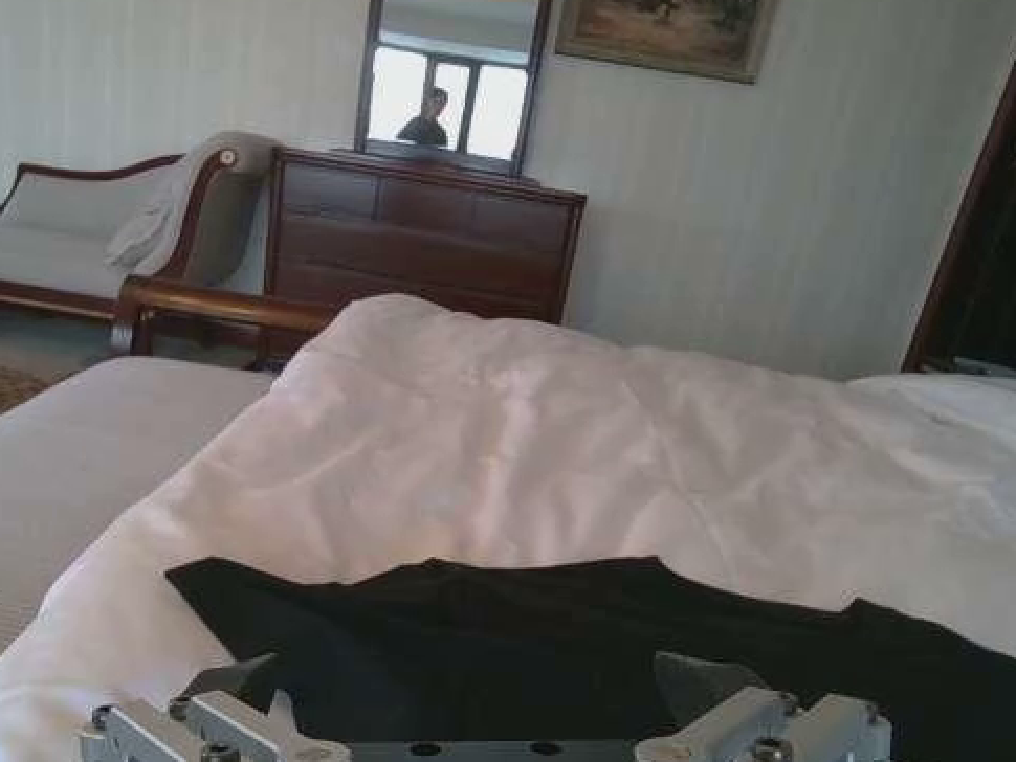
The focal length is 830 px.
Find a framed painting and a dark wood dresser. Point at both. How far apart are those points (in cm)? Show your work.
Framed painting: at (665, 19), depth ≈ 321.0 cm
Dark wood dresser: at (363, 225), depth ≈ 309.9 cm
Difference in the image plane ≈ 144.4 cm
Depth difference = 321.0 - 309.9 = 11.1 cm
Distance = √(difference in the image plane² + depth difference²) = √(144.4² + 11.1²) = 144.8 cm
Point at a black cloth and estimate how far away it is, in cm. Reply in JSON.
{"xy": [436, 650], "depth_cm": 49.1}
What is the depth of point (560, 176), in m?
3.439
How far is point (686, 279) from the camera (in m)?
3.550
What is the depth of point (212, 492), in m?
0.626
